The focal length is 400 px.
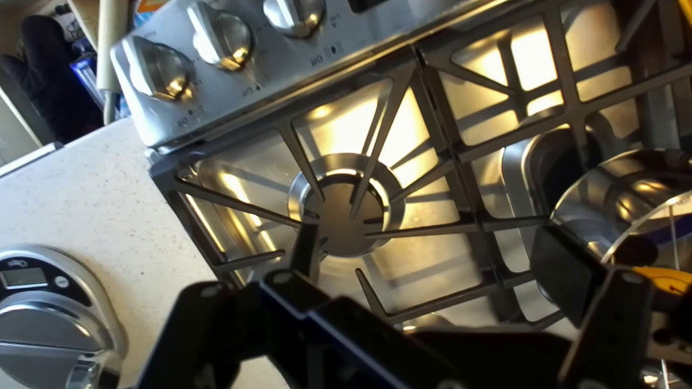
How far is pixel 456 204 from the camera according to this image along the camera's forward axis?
40.9 centimetres

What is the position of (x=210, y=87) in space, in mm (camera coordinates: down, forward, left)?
(-102, 373, 130)

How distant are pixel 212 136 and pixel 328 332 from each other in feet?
1.130

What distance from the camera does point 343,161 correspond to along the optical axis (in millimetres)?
420

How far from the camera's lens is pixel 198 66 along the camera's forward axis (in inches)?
14.61

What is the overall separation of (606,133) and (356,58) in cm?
25.6

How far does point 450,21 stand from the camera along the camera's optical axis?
0.339 metres

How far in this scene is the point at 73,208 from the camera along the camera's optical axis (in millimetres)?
466

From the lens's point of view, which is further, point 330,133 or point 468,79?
point 330,133

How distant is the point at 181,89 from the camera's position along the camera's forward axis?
1.234ft

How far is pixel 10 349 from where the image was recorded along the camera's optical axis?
1.707 ft

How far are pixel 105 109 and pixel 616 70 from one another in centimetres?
111.5

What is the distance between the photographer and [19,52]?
108.8cm

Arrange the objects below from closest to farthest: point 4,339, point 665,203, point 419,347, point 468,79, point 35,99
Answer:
point 419,347
point 665,203
point 468,79
point 4,339
point 35,99

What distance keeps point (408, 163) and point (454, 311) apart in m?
0.203

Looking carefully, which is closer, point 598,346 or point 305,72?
point 598,346

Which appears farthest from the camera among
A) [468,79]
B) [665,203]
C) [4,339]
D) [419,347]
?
[4,339]

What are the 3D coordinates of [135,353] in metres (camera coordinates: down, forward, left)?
(0.221, 0.552, 0.296)

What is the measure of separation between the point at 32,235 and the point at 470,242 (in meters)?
0.520

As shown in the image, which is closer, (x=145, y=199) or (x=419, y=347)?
(x=419, y=347)

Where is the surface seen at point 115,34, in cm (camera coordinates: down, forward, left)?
(-40.6, 99.8, 58.7)

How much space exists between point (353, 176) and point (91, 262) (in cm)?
35.1

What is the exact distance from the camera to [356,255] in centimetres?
45.8
